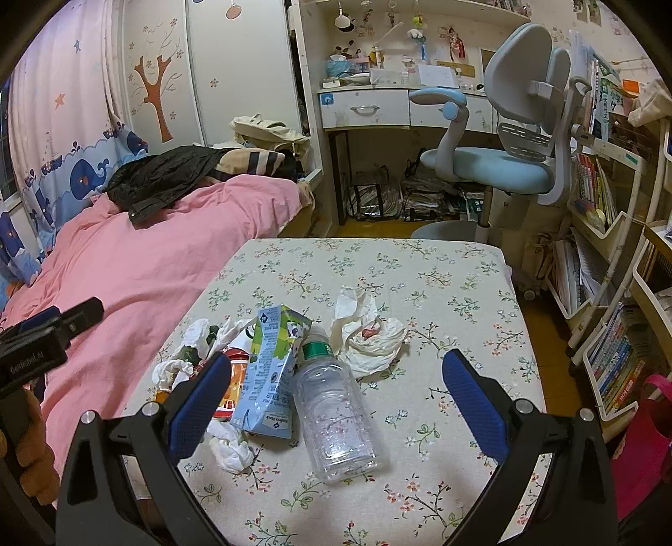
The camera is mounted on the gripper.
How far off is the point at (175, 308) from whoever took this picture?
The camera is 37.6 cm from the point at (175, 308).
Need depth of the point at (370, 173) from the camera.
158.7 cm or so.
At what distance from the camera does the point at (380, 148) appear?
The point at (380, 148) sits about 152.4 cm away.
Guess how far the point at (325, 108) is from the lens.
It's about 101.7 cm away.
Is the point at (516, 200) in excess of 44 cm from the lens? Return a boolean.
true
